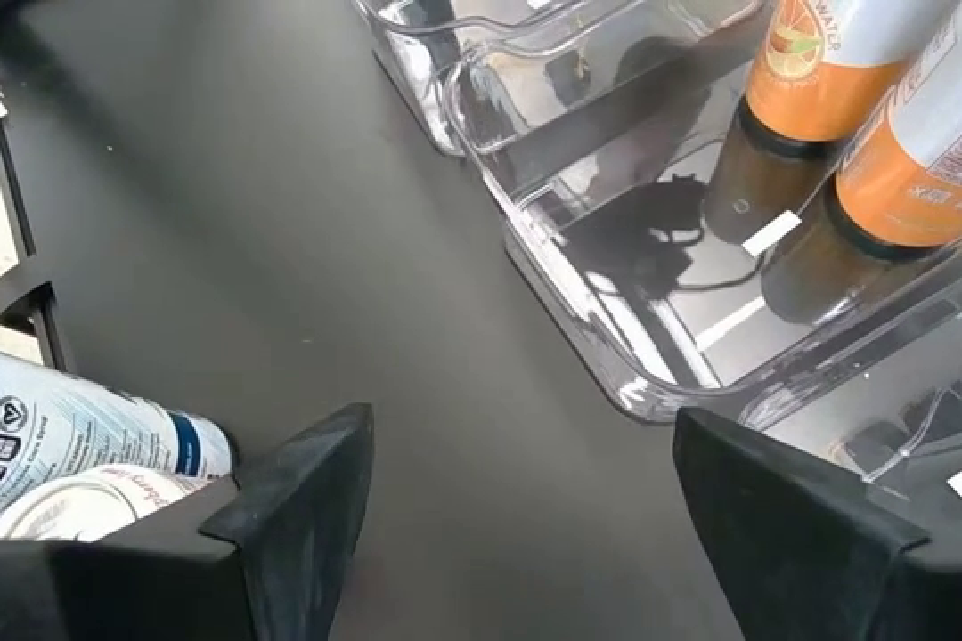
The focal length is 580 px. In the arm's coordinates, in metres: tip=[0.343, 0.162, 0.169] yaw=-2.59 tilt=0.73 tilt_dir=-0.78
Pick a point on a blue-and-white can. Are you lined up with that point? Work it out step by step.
Blue-and-white can: at (24, 437)
Where the gripper would land, going straight down: (575, 487)
Gap right in the picture ≈ -0.165 m
Gap up in the picture ≈ 0.007 m
Picture right, in the arm's axes = (cos(yaw), sin(yaw)) = (cos(-2.59), sin(-2.59)) = (-0.852, -0.524)
Picture up, in the arm's axes = (-sin(yaw), cos(yaw)) = (0.524, -0.852)
Move = gap right · picture right + gap up · picture up = -0.165 · (-0.852, -0.524) + 0.007 · (0.524, -0.852) = (0.144, 0.080) m
Target = tip + move = (0.343, 0.162) + (0.144, 0.080) = (0.487, 0.242) m
Length of the move = √(0.144² + 0.080²) = 0.165 m
Lined up (within 0.02 m)? 0.165 ≥ 0.02, so no
